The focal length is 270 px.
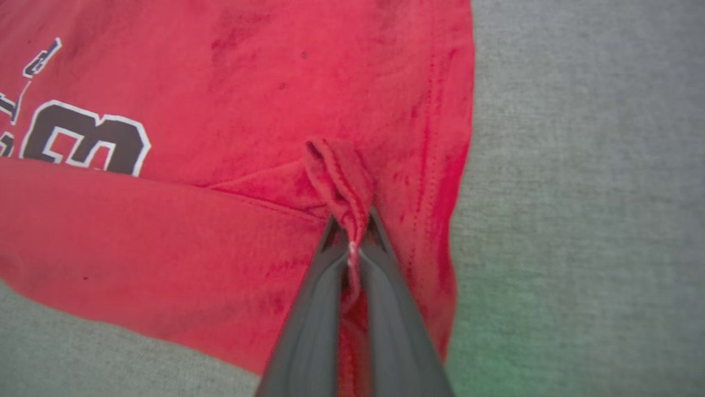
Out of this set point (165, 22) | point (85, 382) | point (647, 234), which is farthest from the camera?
point (165, 22)

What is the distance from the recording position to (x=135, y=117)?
129 millimetres

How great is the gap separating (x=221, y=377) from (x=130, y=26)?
18.3 cm

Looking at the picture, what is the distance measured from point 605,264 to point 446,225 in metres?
0.05

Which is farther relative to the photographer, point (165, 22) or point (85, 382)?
point (165, 22)

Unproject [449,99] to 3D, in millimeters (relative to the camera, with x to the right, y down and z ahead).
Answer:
(38, -37, 105)

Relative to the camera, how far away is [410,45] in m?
0.11

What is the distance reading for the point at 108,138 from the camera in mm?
129

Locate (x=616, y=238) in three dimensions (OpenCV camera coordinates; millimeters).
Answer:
(87, 15, 85)

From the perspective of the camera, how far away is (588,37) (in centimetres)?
10.6

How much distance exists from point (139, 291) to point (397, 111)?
0.420 ft

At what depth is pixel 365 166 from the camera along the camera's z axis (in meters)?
0.10

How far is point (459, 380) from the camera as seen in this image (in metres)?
0.08

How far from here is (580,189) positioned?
0.295 feet

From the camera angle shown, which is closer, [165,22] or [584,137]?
[584,137]

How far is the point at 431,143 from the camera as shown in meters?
0.10

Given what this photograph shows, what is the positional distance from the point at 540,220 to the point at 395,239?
4.9 cm

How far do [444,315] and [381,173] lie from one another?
5.3 cm

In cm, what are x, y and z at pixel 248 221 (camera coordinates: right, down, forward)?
(-4.0, 1.1, 10.4)

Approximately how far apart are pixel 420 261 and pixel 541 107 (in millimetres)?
74

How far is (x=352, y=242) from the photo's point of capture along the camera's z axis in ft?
0.28

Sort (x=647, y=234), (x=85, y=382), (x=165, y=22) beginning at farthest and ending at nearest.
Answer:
(x=165, y=22), (x=85, y=382), (x=647, y=234)
